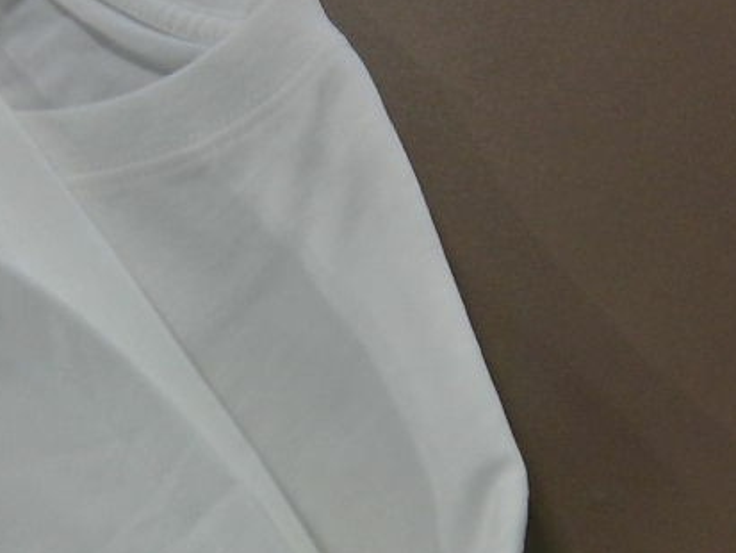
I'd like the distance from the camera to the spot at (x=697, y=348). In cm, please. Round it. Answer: ~21 centimeters
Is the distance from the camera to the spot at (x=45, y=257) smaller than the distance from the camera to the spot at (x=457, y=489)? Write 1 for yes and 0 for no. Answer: 0
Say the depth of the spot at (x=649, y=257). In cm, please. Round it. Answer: ~21 centimeters
